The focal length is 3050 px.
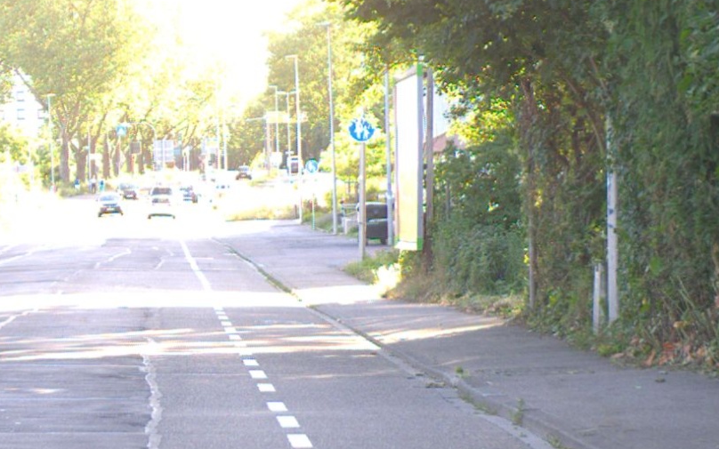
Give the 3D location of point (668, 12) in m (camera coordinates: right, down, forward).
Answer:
(2.40, -1.64, 23.89)

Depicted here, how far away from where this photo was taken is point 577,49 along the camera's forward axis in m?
27.9

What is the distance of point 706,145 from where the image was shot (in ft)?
77.7

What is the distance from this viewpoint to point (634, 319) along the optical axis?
29.1 meters

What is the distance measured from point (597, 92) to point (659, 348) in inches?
300

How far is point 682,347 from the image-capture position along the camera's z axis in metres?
25.0

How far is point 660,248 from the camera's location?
26.4m

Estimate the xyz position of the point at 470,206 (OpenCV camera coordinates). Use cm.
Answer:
(167, -26, 4602)

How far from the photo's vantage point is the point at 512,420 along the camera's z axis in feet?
65.0

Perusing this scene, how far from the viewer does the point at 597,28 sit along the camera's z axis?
2731cm

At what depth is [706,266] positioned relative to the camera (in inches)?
949

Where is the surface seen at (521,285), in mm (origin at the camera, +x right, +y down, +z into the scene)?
(2246, 846, 42350)

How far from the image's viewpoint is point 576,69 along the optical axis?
2961cm
